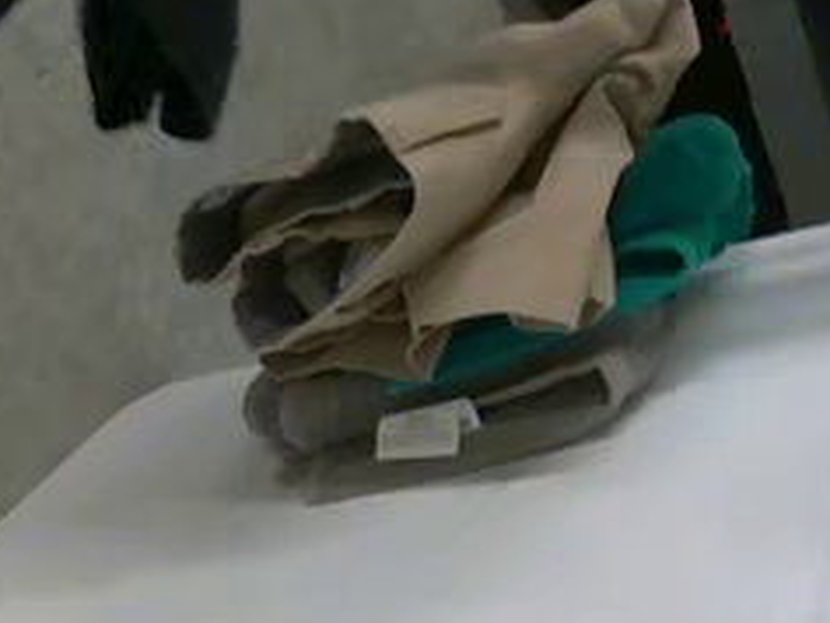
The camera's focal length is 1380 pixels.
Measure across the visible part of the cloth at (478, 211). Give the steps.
True size: about 22.3 cm
Edges: (245, 337), (655, 117)
Apparent size = sqrt((655 - 245)^2 + (337 - 117)^2) = 465 px
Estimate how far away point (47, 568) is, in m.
0.779
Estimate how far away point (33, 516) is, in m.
0.877
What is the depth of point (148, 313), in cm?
107.0
